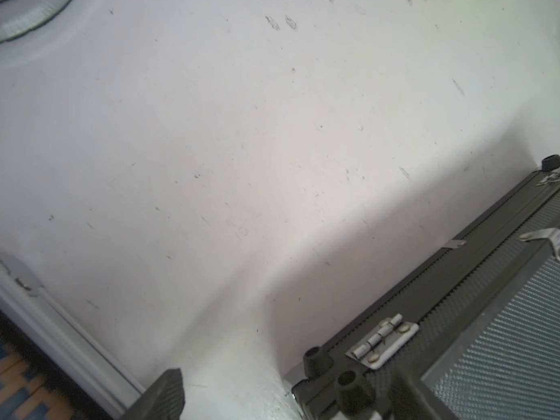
1. What's the z-distance of point (238, 172) from the camera?
(A) 0.025 m
(B) 0.046 m
(C) 0.084 m
(D) 0.154 m
D
2. Which of point (309, 115) or point (376, 1) is the shorter distance from the camera?
(A) point (309, 115)
(B) point (376, 1)
A
3. What's the length of the vector from point (223, 235) to point (376, 1)?
(A) 0.389 m
(B) 0.213 m
(C) 0.117 m
(D) 0.710 m
B
